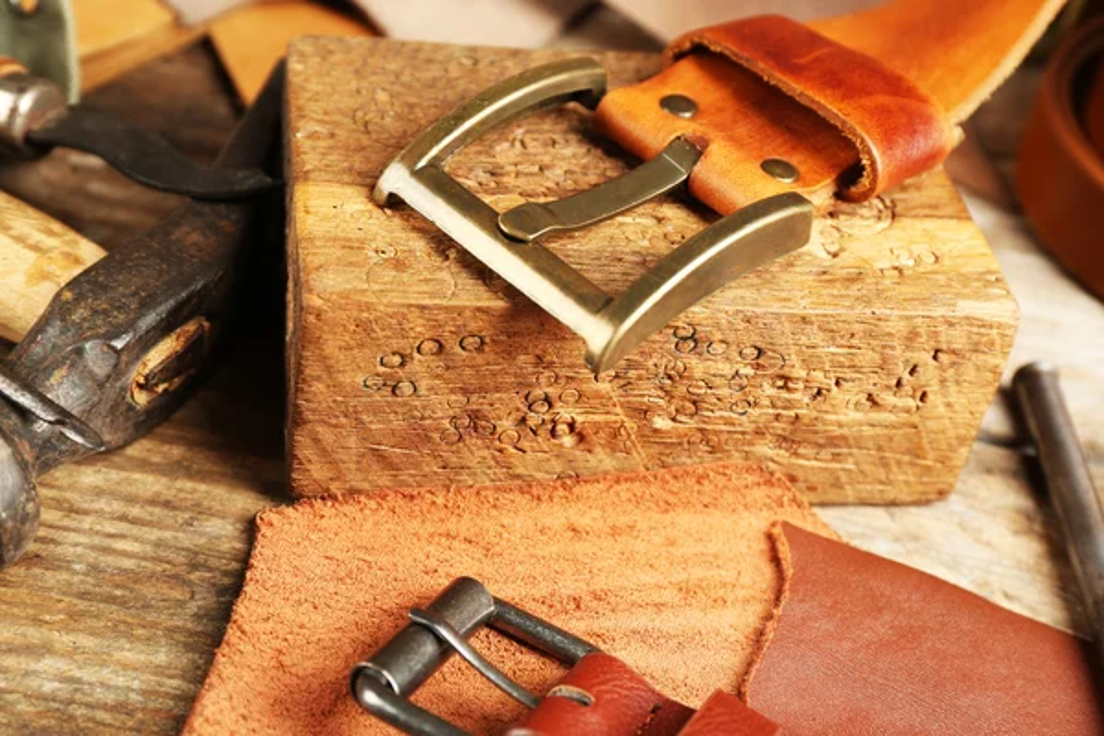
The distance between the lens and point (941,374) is 0.36m.
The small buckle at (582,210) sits 0.34m from the camera.
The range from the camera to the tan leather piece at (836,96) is 0.36m.
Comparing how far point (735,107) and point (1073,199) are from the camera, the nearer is point (735,107).
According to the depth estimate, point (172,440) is 0.37m from the camera.
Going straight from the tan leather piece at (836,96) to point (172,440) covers 0.13m.
